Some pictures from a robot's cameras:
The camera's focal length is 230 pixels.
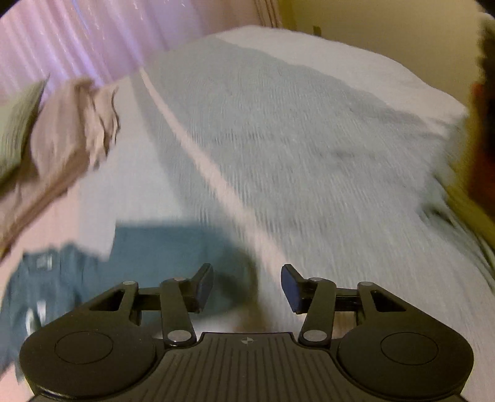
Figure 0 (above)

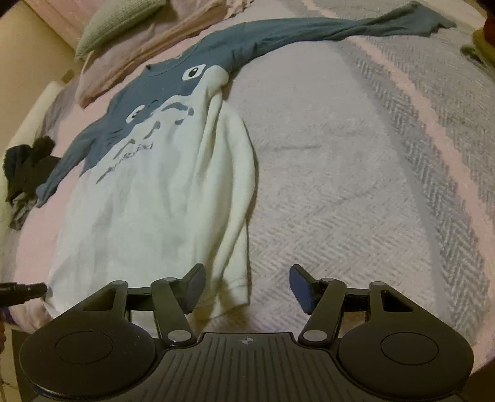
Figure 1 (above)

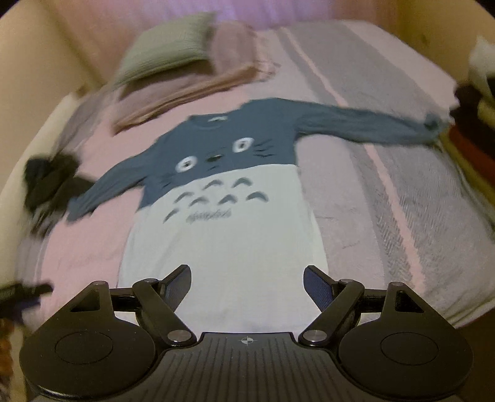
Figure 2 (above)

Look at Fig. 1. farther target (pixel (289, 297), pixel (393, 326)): pixel (289, 297)
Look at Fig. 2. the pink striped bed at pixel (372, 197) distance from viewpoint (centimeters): 37
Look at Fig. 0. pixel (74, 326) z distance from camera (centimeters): 5
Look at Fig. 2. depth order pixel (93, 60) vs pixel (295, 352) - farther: pixel (93, 60)
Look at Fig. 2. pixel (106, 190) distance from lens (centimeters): 69
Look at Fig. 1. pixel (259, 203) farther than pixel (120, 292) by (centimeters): 13
